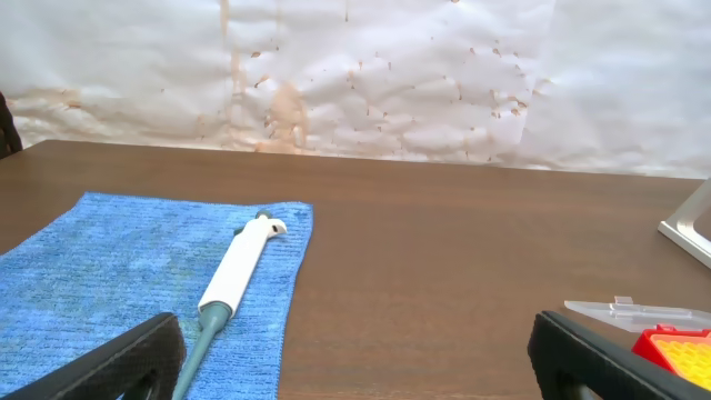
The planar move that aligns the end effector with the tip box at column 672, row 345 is 20.8 cm right and 11.6 cm down.
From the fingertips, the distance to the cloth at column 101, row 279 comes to 33.3 cm.
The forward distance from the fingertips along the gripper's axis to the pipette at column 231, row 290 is 16.5 cm.
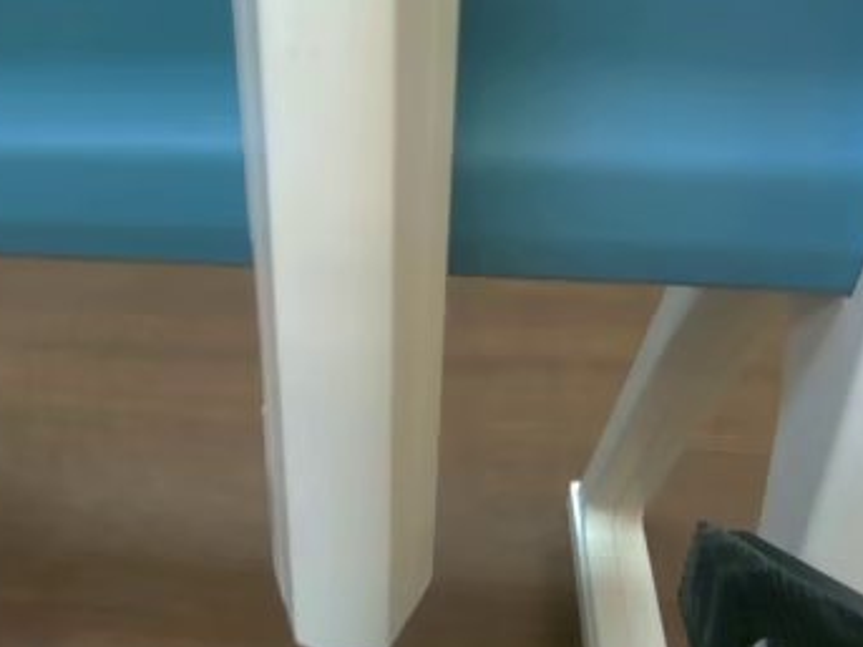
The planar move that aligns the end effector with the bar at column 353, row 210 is 0.3 cm right and 3.5 cm up.
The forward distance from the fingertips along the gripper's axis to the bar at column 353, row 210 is 2.9 cm.
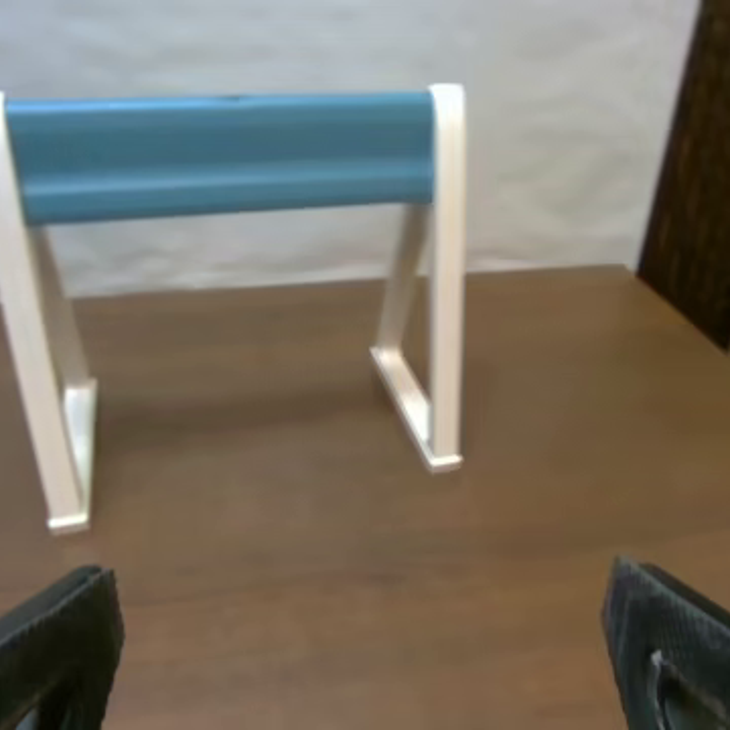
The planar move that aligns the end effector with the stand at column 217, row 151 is 9.9 cm left and 0.0 cm up.
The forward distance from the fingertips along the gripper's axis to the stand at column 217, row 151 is 35.7 cm.
